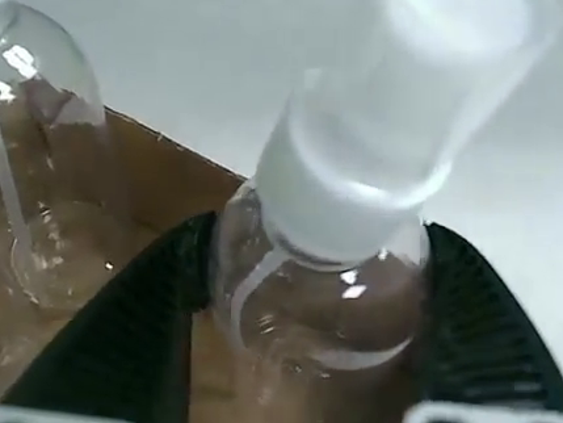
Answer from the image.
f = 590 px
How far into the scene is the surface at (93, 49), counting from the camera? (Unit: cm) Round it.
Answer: The camera is 29 centimeters from the surface at (93, 49).
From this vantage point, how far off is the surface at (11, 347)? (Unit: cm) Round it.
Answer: Roughly 19 centimeters from the viewpoint.
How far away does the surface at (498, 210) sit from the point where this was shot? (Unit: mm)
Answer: Looks like 252 millimeters.
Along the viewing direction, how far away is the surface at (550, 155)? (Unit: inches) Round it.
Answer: About 11 inches.
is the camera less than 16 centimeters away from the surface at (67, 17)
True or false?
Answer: False
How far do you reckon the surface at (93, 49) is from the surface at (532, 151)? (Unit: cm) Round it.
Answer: I get 22 centimeters.
